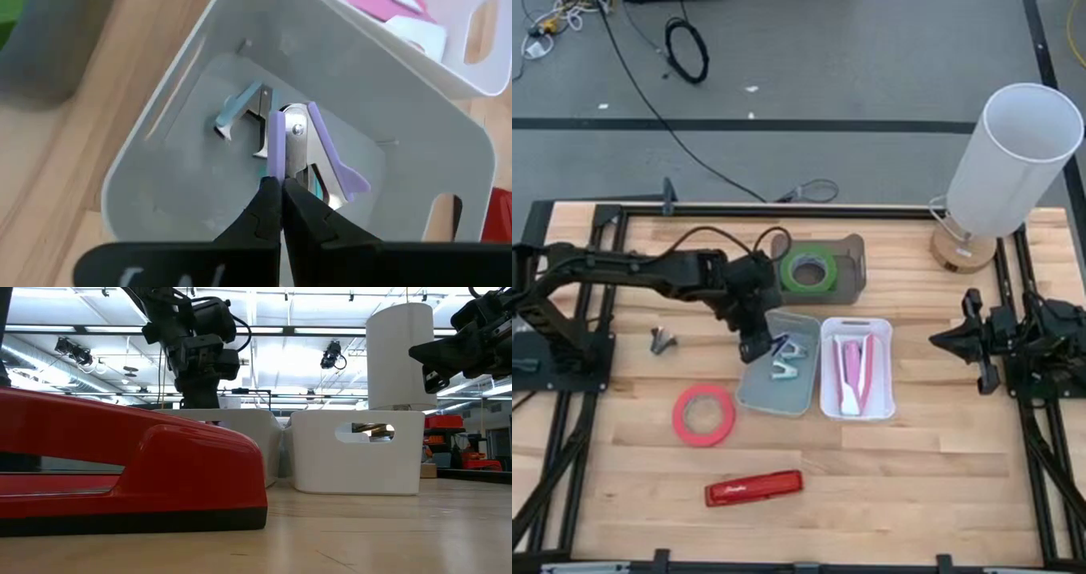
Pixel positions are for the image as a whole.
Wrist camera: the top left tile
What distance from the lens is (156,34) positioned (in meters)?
0.176

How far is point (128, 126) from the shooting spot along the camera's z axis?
165mm

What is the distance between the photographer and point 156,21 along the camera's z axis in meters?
0.176

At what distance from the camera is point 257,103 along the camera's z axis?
0.592 feet

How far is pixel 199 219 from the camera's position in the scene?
172mm

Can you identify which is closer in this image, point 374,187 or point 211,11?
point 211,11

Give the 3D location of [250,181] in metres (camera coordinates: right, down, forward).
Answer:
(-0.004, 0.027, 0.187)

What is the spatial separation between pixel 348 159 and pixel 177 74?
15.8 cm

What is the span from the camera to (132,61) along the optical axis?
16.9 centimetres

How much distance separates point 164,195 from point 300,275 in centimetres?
11.7

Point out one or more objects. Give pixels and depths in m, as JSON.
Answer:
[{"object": "silver staple remover", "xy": [265, 100], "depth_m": 0.183}, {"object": "purple staple remover", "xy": [308, 150], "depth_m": 0.131}]

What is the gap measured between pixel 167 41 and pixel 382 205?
21.1cm

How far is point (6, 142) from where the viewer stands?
0.470ft

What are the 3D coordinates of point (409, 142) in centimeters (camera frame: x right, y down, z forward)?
(12.1, -0.1, 20.5)

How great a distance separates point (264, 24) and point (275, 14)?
0.037ft

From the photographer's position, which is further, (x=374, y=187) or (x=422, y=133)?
(x=374, y=187)

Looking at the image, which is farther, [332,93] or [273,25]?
[332,93]

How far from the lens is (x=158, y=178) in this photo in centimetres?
16.7
